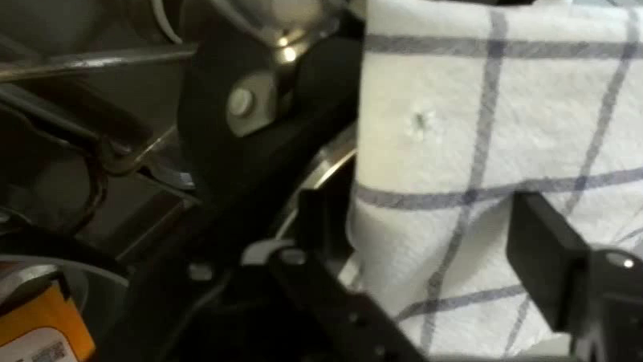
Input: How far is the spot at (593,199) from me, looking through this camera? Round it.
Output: 7 in.
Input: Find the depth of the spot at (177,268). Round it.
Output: 5 in.
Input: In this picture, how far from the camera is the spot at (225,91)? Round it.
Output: 8 in.
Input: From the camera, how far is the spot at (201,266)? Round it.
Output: 5 in.
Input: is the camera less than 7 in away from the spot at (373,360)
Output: Yep.
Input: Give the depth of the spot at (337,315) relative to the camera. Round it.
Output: 4 in.
